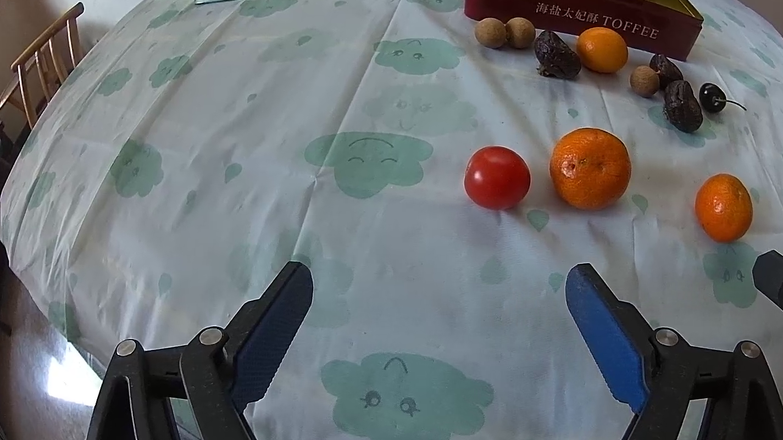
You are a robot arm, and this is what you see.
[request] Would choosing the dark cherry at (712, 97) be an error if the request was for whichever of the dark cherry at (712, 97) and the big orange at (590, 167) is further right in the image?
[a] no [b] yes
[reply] a
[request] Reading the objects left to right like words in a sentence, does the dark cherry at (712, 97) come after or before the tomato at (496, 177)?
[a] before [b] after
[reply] b
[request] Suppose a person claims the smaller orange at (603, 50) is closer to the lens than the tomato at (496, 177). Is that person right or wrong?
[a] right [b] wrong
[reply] b
